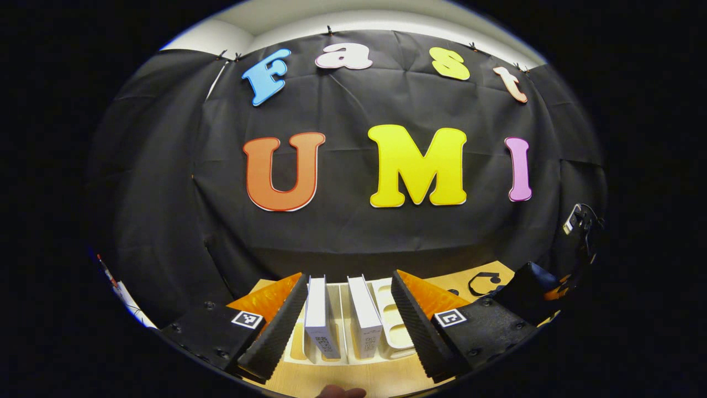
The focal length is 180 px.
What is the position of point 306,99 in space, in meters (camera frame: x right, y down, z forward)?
(-0.158, -0.394, 0.488)

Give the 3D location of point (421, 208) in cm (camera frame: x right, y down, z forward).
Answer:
(21.2, 2.5, 51.2)

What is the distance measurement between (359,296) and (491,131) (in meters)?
0.70

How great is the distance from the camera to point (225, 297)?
55.7cm

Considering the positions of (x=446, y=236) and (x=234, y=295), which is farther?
(x=234, y=295)

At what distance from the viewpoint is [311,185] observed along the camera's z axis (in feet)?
1.74

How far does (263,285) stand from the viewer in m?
0.52

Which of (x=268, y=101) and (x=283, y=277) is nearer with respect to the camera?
(x=268, y=101)

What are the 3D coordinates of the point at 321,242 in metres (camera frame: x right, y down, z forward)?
(-0.103, 0.155, 0.550)

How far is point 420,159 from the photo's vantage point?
19.00 inches

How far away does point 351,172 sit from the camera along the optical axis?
1.700ft

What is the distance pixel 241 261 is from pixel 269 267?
0.497 ft

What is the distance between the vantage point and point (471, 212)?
501mm

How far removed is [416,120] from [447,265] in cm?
59.6

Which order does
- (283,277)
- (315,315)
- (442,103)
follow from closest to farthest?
(315,315)
(442,103)
(283,277)

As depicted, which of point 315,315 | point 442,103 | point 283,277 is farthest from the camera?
point 283,277

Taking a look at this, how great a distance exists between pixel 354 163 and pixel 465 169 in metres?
0.36

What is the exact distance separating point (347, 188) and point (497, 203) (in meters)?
0.56

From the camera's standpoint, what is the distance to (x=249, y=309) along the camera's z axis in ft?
0.25

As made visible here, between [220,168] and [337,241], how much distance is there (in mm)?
526

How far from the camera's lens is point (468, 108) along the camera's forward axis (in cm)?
43.8

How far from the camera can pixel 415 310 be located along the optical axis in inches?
3.20
